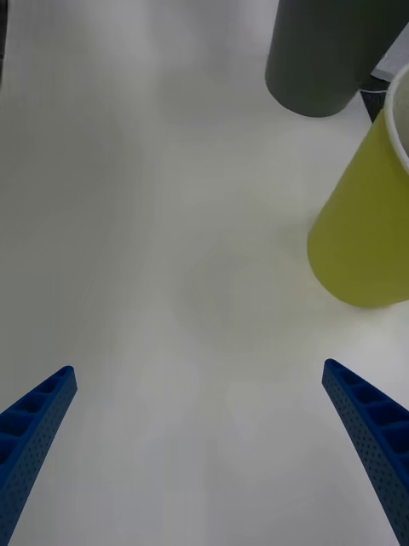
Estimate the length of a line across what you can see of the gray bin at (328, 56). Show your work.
True size ~ 17.4 cm
Edge pixels: (267, 58), (382, 58)
Size in pixels = 382 - 267 = 115 px
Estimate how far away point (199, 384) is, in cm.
38.7
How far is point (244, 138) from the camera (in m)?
0.531
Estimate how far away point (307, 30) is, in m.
0.445
